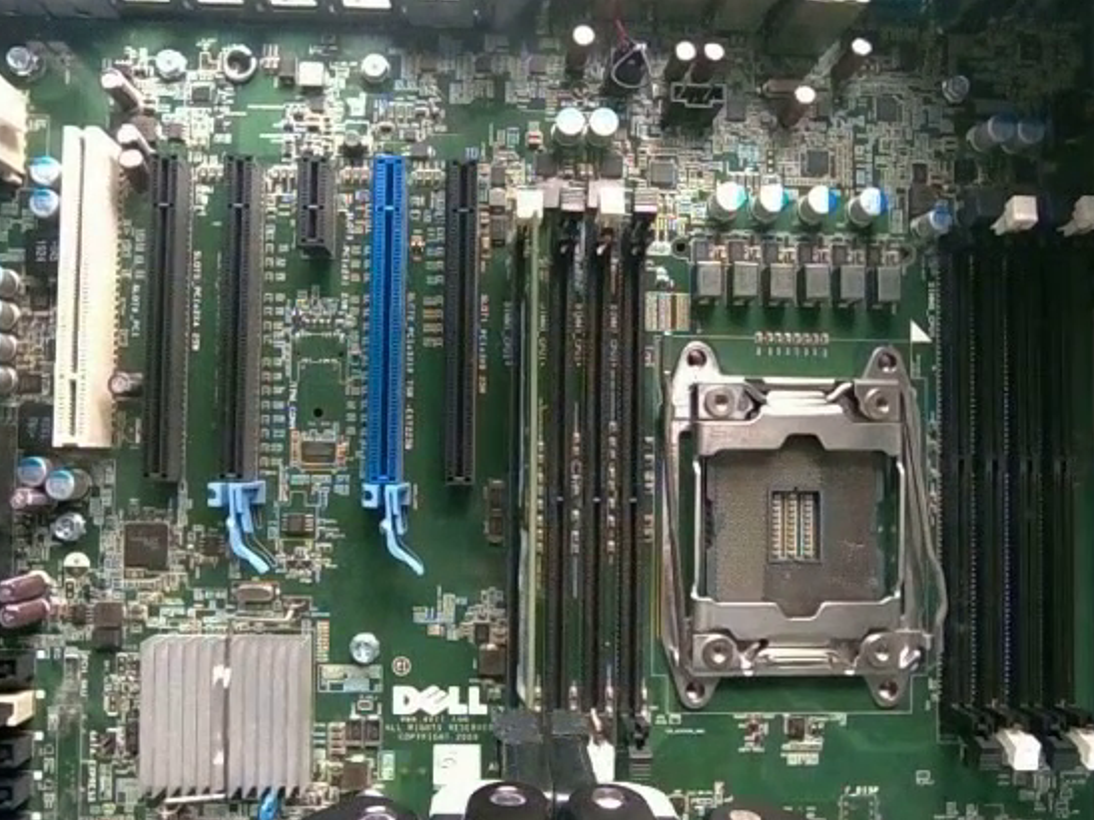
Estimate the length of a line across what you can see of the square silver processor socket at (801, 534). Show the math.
Physical span: about 8.4 cm
Endpoints: (801, 378), (801, 675)
Span in pixels = 675 - 378 = 297 px
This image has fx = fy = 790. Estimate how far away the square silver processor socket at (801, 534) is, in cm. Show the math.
Distance = focal length * physical span / span in pixels = 790 * 8.4 / 297 = 22.3 cm
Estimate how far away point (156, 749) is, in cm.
20.9
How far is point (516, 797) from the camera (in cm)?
10.1
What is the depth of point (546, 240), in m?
0.224
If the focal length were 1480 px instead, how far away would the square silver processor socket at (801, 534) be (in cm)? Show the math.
Distance = focal length * physical span / span in pixels = 1480 * 8.4 / 297 = 41.9 cm
